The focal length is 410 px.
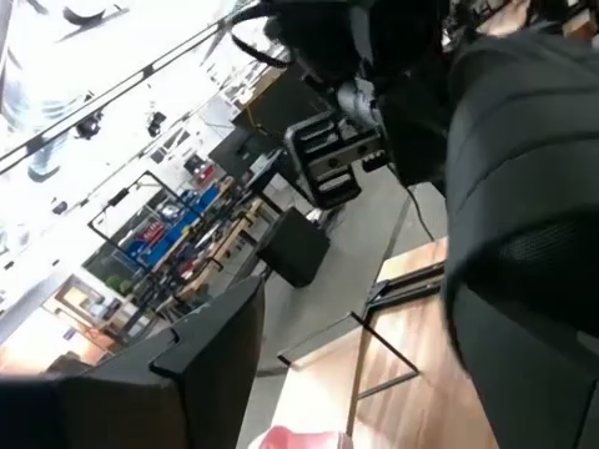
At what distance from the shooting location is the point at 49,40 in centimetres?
288.5

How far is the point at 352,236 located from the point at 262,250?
2.910 feet

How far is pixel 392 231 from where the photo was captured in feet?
11.014

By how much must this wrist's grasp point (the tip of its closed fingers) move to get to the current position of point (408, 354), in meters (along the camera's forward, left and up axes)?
(0.680, -0.200, -0.240)

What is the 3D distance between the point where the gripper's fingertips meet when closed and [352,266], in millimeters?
3433

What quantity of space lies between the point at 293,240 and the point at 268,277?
0.841 metres

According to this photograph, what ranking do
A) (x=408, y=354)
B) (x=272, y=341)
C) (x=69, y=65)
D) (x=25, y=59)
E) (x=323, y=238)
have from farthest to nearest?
(x=323, y=238) → (x=272, y=341) → (x=69, y=65) → (x=25, y=59) → (x=408, y=354)

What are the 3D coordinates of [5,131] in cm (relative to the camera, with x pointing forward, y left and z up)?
(292.9, 202.3, 64.2)

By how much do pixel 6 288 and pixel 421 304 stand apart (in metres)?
4.412

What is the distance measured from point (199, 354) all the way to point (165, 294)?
162.26 inches

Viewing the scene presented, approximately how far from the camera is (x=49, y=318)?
4.149 m

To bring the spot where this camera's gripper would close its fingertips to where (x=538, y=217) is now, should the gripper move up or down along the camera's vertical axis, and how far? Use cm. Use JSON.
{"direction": "up", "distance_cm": 2.1}

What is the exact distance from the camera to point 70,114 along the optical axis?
11.002 feet

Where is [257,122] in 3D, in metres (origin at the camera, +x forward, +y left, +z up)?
(4.733, 0.473, 1.175)

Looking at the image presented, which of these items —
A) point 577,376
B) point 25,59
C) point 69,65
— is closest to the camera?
point 577,376

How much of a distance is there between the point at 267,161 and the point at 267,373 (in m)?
2.384

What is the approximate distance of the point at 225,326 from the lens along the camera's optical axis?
0.077 metres

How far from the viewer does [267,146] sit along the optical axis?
15.744ft

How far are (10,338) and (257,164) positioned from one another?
2.950m

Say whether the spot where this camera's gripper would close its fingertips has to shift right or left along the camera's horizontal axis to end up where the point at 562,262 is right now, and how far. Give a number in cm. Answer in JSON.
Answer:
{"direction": "right", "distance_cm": 3.7}

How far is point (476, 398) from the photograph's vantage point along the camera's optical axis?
0.595 meters

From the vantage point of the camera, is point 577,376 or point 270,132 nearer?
point 577,376

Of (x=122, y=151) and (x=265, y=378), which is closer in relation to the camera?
(x=265, y=378)

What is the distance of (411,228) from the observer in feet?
10.301

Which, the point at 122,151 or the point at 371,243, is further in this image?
the point at 122,151

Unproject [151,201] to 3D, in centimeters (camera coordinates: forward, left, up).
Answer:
(434.5, 153.5, 24.0)

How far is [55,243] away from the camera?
164.76 inches
